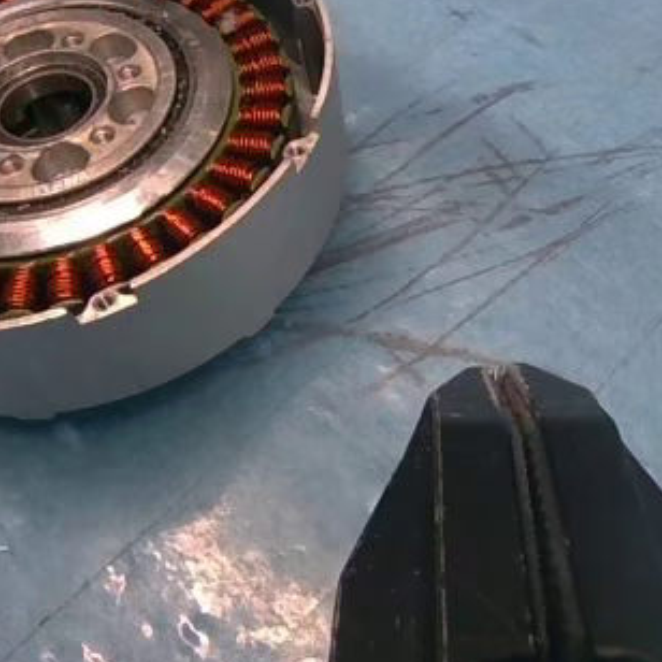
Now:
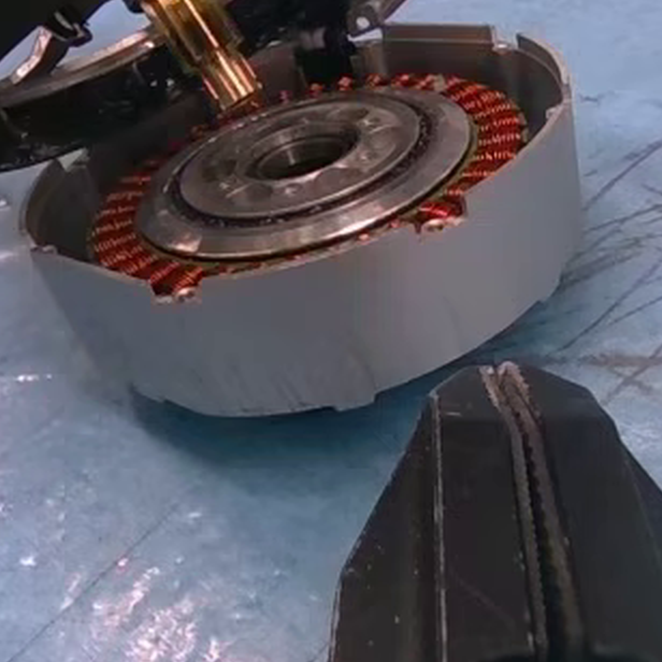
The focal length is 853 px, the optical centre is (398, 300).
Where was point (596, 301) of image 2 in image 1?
[399, 271]
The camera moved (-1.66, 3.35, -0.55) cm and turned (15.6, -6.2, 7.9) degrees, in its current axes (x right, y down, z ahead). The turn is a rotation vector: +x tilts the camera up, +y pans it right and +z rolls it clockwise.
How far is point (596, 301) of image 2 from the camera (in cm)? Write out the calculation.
In image 1: (399, 271)
Lens distortion: small
Corrected for the turn = (399, 271) rotated by (-15.6, 6.2, -7.9) degrees = (506, 501)
Parallax in y = 501 - 301 = 200 px
Pixels from centre = 501 - 300 = 201 px
Depth = (focal length * move down - pixels from centre * move ahead) / parallax = (853 * 3.35 - 201 * (-0.55)) / 200 = (2857.55 - (-110.55)) / 200 = 2968.1 / 200 = 14.8 cm
